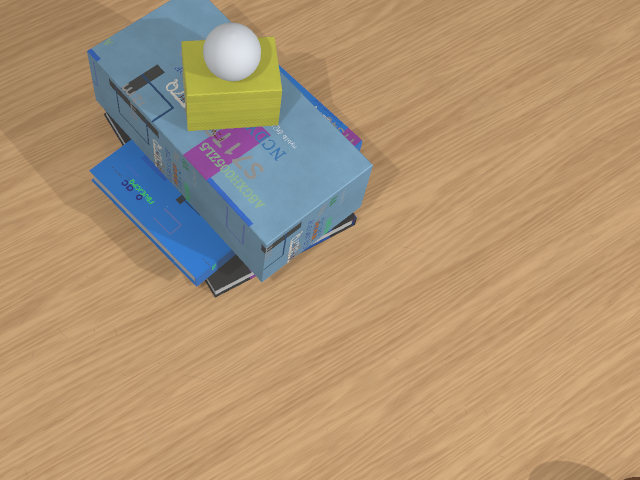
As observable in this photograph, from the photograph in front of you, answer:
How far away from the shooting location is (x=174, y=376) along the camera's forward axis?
0.811 meters

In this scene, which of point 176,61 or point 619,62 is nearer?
point 176,61

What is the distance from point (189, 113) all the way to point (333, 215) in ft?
0.481

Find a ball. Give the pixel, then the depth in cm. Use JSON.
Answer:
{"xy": [232, 51], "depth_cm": 71.5}

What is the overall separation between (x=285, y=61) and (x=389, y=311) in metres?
0.271

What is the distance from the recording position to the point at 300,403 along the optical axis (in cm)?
81.2

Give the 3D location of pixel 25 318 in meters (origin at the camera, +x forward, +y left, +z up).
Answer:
(0.819, 0.244, -0.065)

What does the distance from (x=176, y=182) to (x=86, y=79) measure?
0.544 ft

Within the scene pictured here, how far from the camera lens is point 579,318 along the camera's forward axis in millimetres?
870

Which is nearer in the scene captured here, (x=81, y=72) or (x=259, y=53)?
(x=259, y=53)

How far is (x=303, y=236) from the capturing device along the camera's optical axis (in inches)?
31.62

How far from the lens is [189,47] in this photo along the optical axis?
2.492 ft

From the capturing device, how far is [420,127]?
939 millimetres

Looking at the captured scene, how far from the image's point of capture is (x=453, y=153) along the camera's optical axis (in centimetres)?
93.0

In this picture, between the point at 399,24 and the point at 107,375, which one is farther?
the point at 399,24

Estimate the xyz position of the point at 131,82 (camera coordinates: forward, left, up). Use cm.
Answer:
(80.1, 15.2, 12.7)

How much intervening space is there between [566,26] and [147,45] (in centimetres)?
44.1

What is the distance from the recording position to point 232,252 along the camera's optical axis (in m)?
0.836
